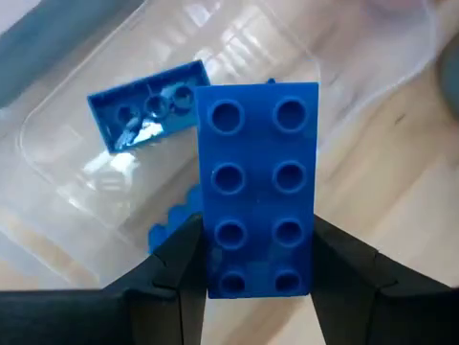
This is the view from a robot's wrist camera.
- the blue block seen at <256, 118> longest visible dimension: 6.0 centimetres
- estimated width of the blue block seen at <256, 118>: 3.1 centimetres
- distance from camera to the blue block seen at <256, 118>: 8.2 centimetres
